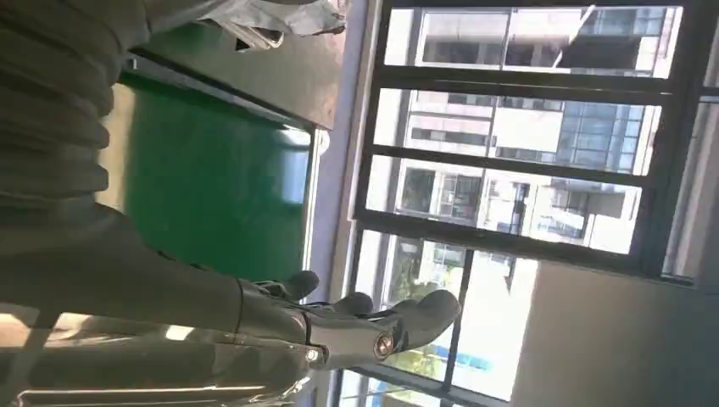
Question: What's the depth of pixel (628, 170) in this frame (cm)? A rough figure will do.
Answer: 236 cm, roughly.

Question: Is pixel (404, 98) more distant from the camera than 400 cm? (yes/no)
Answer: No.

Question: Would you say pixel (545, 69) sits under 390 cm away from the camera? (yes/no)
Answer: Yes.

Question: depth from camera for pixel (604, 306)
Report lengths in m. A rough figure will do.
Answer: Roughly 2.36 m.

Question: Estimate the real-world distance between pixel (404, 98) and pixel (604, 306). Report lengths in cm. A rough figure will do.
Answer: Somewhere around 199 cm.

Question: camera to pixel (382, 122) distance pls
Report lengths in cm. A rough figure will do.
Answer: About 289 cm.

